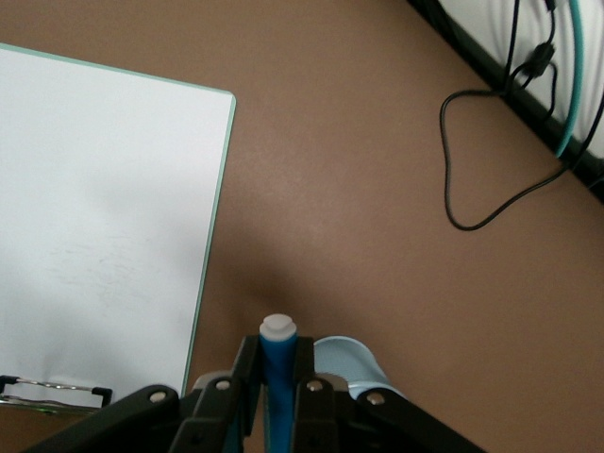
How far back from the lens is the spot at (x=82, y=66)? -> 31.7 centimetres
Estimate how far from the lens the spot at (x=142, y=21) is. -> 32.2 centimetres
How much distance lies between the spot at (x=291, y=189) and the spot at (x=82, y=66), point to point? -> 21.2 centimetres
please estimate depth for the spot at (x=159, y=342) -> 32.9 centimetres
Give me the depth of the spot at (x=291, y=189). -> 33.9 centimetres
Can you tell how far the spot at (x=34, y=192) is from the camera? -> 31.6 centimetres
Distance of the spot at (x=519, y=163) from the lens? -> 35.8 centimetres
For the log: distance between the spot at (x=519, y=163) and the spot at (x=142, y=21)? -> 37.8 centimetres
